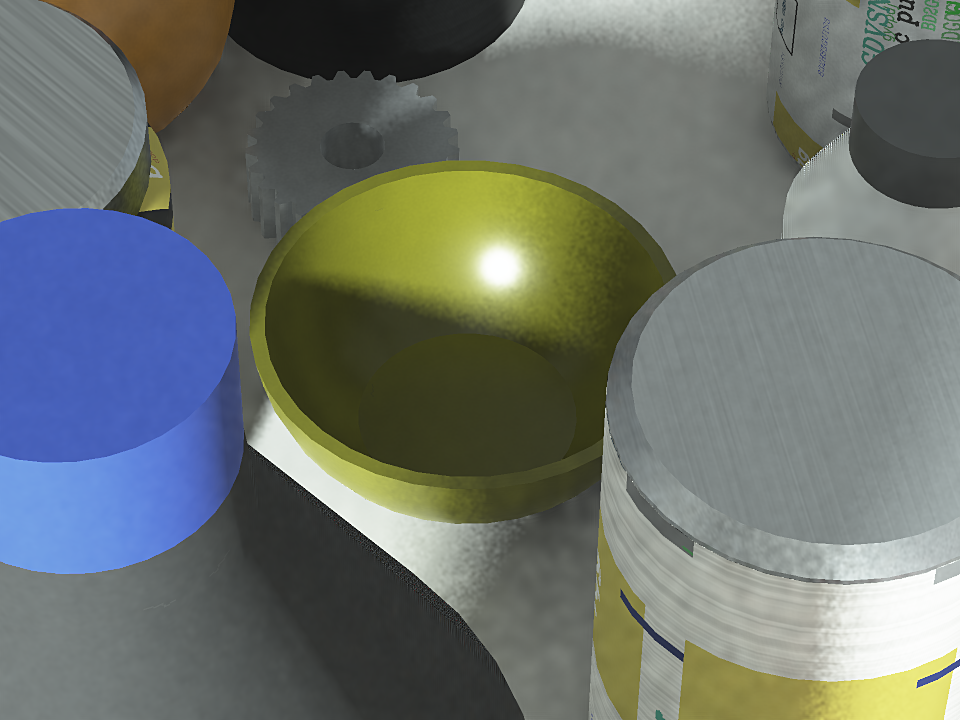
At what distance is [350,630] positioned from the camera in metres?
0.335

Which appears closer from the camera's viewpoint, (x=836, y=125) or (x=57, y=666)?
(x=57, y=666)

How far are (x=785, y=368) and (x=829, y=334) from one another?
0.011m

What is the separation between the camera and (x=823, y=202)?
627 millimetres

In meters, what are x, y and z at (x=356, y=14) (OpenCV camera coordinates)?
(-0.027, -0.075, 0.748)

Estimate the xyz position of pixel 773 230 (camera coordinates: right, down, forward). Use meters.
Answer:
(0.063, -0.028, 0.737)

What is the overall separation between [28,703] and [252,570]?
2.4 centimetres

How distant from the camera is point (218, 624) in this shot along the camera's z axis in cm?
31.8

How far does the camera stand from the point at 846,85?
0.713 meters

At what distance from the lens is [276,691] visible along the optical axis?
0.325m

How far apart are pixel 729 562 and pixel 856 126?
103mm

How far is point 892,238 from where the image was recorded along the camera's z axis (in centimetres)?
61.7

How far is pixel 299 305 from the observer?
2.272 ft

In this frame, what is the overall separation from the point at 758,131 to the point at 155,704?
1.494ft

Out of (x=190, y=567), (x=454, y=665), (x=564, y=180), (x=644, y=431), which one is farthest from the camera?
(x=564, y=180)

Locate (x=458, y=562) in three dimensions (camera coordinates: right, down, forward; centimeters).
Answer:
(-0.4, 4.0, 67.8)

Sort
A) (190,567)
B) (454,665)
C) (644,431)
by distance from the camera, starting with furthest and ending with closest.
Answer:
(644,431)
(454,665)
(190,567)

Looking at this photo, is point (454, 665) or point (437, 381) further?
point (437, 381)

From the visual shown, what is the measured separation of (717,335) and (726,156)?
0.185 m

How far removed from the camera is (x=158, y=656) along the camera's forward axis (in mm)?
316

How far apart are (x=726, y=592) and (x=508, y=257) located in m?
0.170

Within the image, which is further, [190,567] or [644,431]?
[644,431]

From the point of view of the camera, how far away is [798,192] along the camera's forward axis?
637mm
